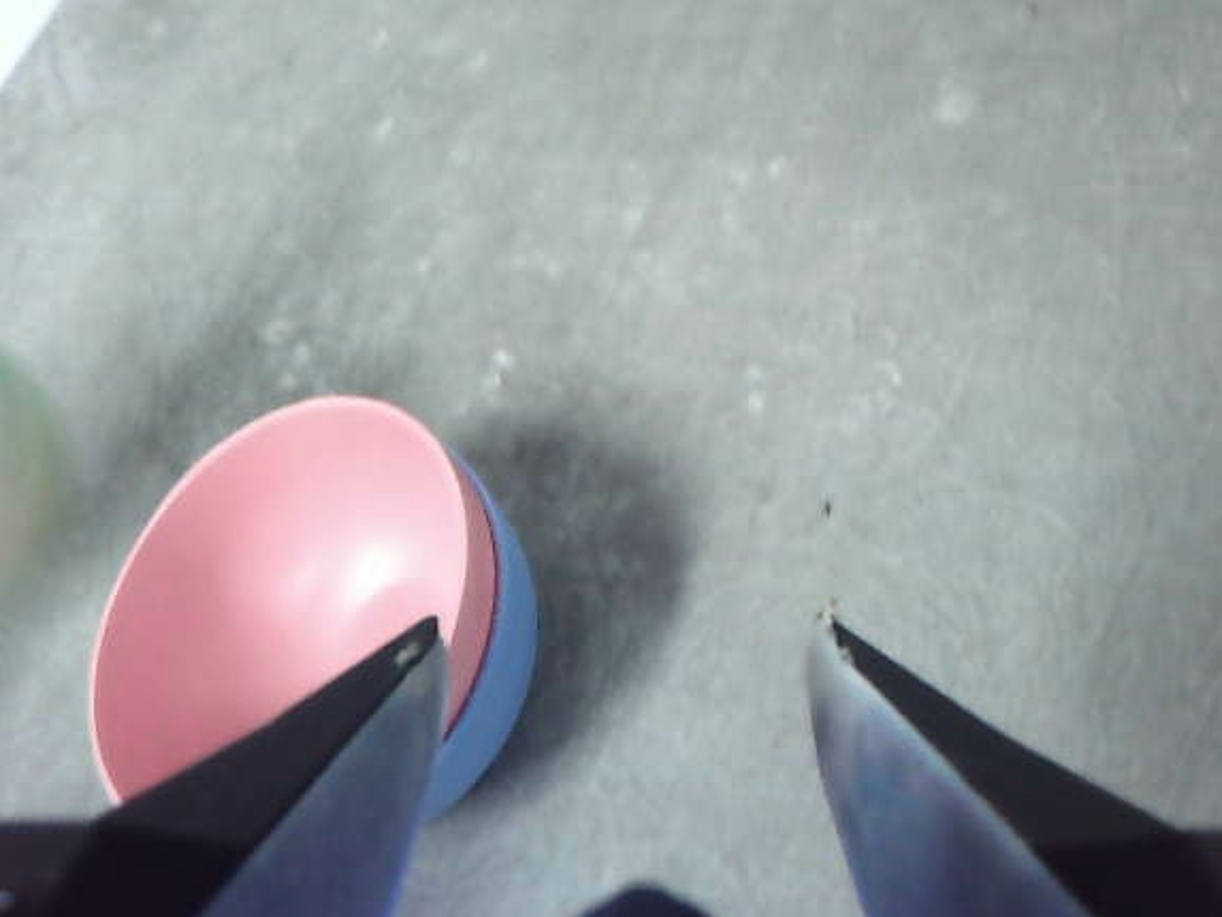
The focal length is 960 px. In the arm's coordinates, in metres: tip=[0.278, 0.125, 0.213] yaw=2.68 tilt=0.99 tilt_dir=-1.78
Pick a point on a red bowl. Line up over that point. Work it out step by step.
Red bowl: at (274, 574)
Where the gripper would land: (856, 881)
Offset right in the picture ≈ -0.196 m
Offset up in the picture ≈ 0.108 m
Picture right, in the arm's axes = (cos(yaw), sin(yaw)) = (cos(2.68), sin(2.68)) = (-0.895, 0.445)
Picture up, in the arm's axes = (-sin(yaw), cos(yaw)) = (-0.445, -0.895)
Move = offset right × picture right + offset up × picture up = -0.196 × (-0.895, 0.445) + 0.108 × (-0.445, -0.895) = (0.127, -0.184) m
Goal = tip + move = (0.278, 0.125) + (0.127, -0.184) = (0.405, -0.059) m
Length of the move = √(0.127² + (-0.184)²) = 0.224 m
Lined up to begin with (within 0.02 m)? 0.224 ≥ 0.02, so no
